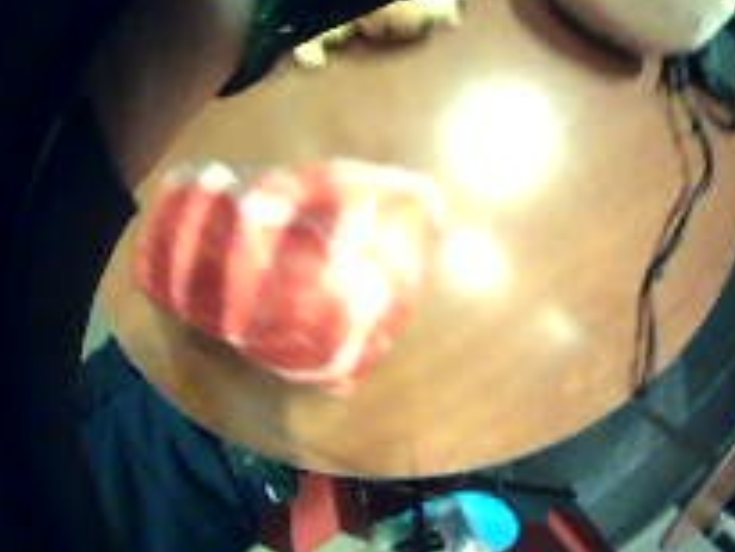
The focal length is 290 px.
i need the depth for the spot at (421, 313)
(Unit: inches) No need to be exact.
7 inches
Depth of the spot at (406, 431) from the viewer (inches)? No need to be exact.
8 inches
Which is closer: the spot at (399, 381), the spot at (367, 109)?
the spot at (367, 109)
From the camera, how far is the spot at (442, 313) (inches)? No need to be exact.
7 inches
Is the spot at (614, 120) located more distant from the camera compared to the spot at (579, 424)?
no
